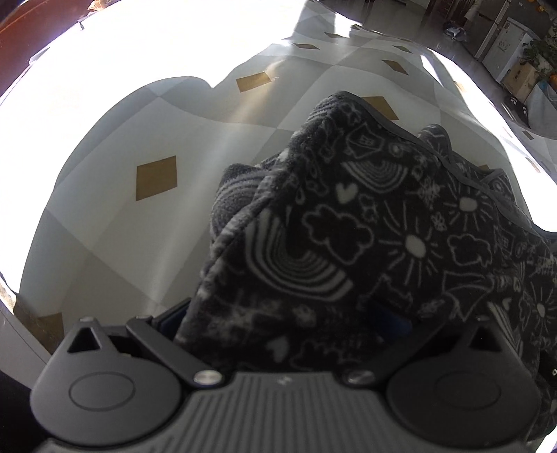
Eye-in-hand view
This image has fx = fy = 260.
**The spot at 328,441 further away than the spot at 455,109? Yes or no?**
no

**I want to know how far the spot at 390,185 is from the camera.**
14.5 cm

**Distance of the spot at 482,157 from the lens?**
24.2 cm

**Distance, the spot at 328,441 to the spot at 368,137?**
16.0 cm

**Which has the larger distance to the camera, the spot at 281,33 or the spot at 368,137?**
the spot at 281,33

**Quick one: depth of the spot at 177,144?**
22.0 cm

